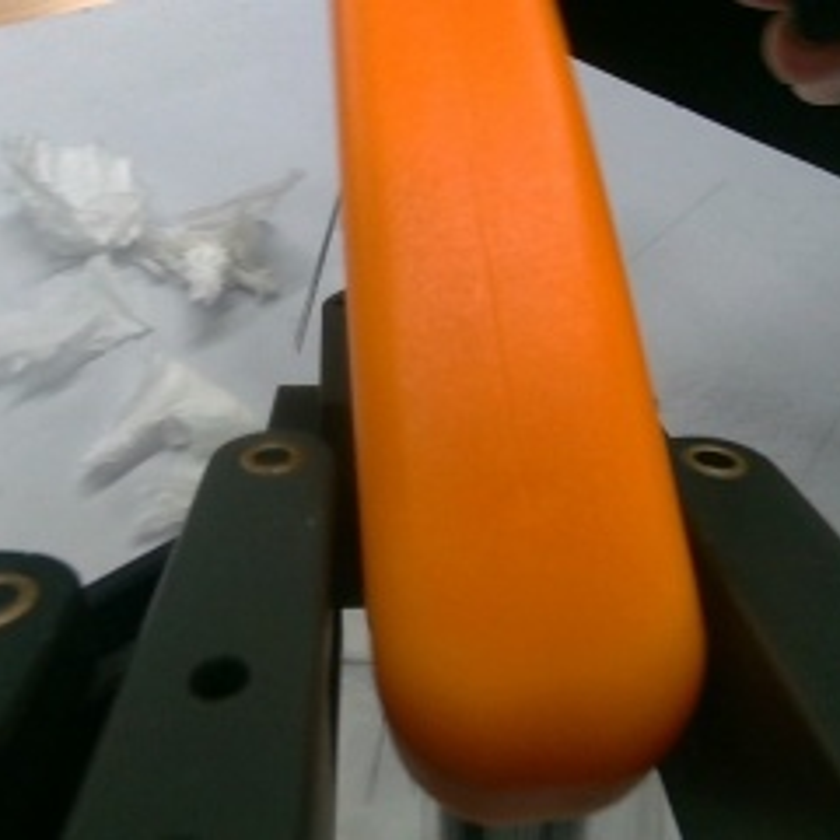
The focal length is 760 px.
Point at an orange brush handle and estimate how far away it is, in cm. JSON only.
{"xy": [526, 547], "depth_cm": 6.6}
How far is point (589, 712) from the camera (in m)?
0.06
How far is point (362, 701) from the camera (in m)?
0.16
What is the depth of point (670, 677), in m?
0.06
